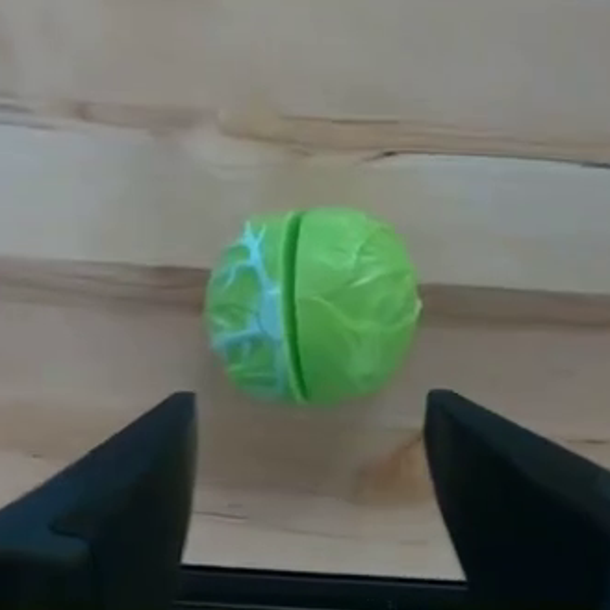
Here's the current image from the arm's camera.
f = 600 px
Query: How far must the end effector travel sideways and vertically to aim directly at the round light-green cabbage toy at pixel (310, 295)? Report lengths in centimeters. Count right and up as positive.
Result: [0.0, 1.3]
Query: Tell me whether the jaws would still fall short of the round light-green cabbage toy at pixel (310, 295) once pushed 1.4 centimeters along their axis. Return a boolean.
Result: true
